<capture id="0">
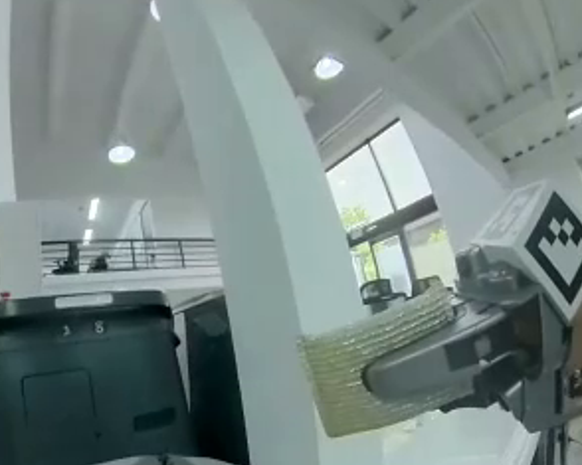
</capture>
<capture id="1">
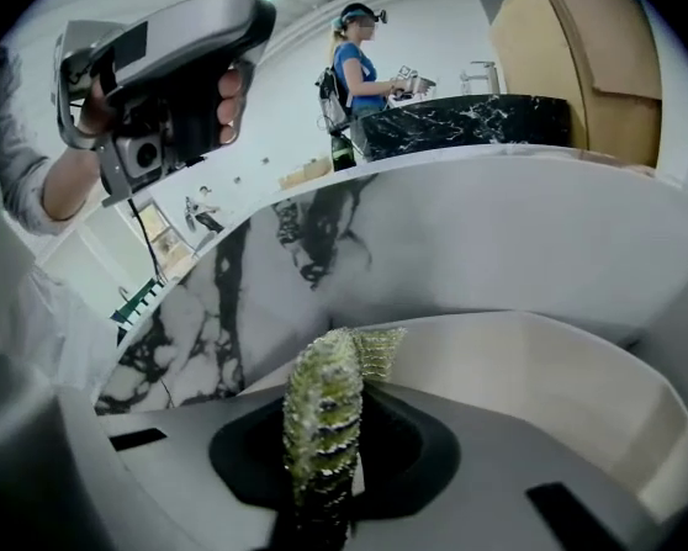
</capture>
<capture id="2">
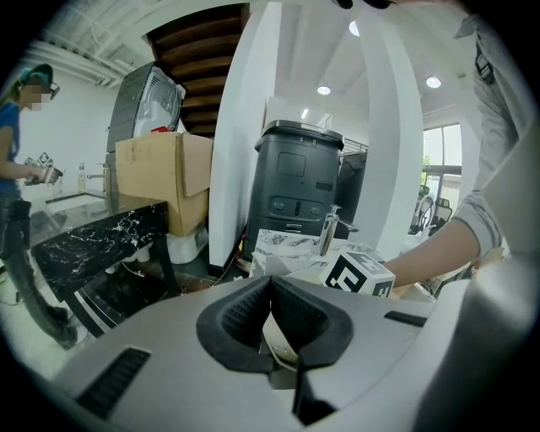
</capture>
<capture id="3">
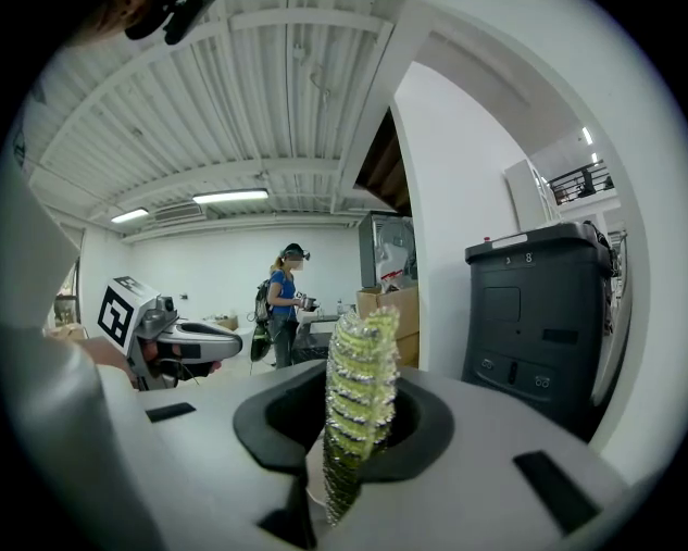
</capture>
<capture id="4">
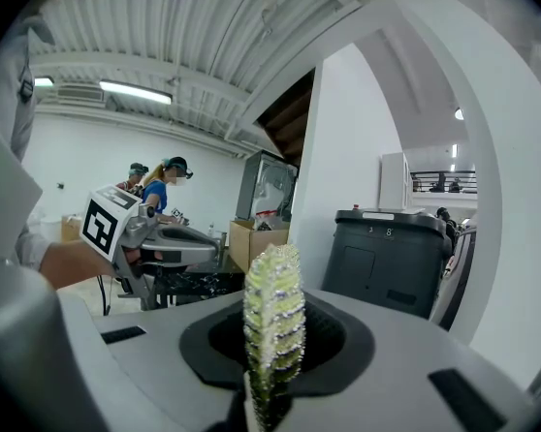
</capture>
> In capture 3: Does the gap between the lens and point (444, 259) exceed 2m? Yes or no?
No
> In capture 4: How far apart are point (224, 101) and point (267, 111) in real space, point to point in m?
0.73m
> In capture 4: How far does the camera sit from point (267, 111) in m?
2.17m
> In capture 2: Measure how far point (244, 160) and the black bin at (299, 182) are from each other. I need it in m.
0.50m
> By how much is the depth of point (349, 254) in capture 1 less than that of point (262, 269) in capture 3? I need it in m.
3.15m
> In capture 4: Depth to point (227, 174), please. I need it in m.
3.36m
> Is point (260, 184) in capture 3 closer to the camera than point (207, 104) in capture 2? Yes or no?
No
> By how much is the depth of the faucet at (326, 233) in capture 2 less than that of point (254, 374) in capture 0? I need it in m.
0.25m
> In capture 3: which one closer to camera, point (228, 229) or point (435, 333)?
Point (435, 333)
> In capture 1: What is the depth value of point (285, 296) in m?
0.14m
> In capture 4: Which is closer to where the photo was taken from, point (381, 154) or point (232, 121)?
Point (381, 154)
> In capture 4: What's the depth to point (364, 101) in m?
1.33m
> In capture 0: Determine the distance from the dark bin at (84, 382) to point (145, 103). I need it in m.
5.20m
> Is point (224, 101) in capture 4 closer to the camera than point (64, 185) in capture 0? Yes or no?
Yes
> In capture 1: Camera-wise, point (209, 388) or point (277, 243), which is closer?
Point (209, 388)
